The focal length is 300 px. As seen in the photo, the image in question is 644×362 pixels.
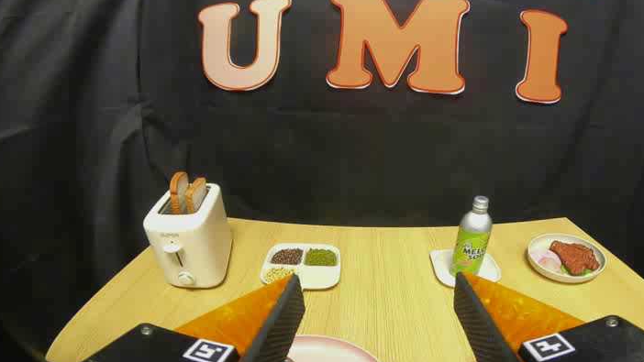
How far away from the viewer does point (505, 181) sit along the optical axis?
2.457 feet

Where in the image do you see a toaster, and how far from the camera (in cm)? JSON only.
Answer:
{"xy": [187, 243], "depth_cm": 47.9}

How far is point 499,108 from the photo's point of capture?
674mm

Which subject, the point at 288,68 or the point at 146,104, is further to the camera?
the point at 146,104

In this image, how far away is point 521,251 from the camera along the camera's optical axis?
1.900 ft

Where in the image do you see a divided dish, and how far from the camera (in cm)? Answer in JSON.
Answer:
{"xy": [303, 264], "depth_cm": 60.2}

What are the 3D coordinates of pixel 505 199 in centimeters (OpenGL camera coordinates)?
(53.7, -7.4, -77.0)

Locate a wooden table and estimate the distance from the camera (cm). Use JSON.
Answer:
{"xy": [388, 300], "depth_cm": 50.4}

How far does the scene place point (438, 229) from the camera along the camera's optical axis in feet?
2.424

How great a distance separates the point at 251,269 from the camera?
0.608m

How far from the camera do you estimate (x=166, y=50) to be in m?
0.793

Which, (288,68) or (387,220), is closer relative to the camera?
(288,68)

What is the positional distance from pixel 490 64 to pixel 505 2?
219 millimetres

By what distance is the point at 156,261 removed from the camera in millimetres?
608

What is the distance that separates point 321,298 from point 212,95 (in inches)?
27.41

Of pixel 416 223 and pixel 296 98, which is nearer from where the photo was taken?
pixel 296 98

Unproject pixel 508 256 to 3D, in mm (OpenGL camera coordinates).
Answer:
(416, -211, -576)

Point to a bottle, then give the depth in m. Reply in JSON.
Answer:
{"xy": [471, 236], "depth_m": 0.478}

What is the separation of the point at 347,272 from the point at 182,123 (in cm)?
72.0

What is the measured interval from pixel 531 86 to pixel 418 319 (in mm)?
717

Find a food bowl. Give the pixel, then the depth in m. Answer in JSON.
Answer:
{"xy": [566, 258], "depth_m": 0.472}

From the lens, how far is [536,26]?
1.805 feet
